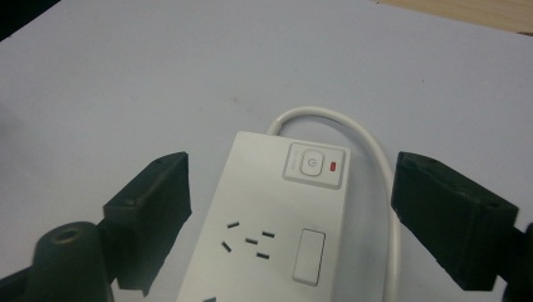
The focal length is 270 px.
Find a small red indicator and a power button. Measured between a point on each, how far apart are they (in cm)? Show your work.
Small red indicator: pixel (333, 166), depth ≈ 17.8 cm
Power button: pixel (311, 165), depth ≈ 18.0 cm
Offset across the image ≈ 1.4 cm
Depth offset = 18.0 − 17.8 = 0.2 cm
Straight-line distance = √(offset across the image² + depth offset²) = √(1.4² + 0.2²) = 1.4 cm
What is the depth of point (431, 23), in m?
0.260
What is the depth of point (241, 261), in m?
0.160
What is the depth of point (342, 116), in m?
0.211
